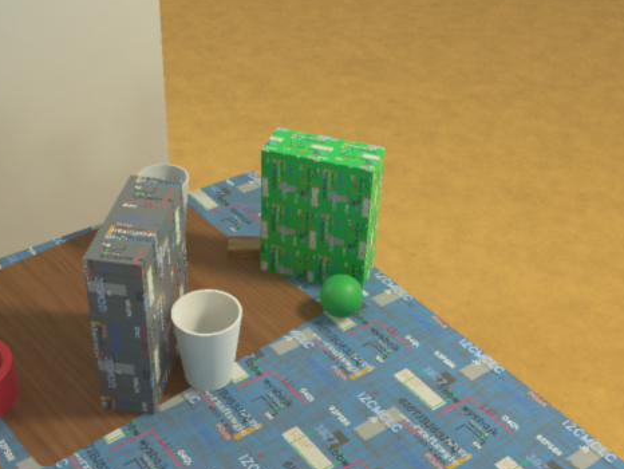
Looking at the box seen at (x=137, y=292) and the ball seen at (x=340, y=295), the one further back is the ball.
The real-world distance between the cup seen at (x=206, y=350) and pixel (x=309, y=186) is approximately 26.6 centimeters.
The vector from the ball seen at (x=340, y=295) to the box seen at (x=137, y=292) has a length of 31.2 centimeters.
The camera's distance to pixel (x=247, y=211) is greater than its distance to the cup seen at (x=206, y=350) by 36.5 centimeters.
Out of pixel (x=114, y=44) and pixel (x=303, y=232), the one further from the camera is pixel (x=114, y=44).
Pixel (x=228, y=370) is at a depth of 106.2 centimeters.
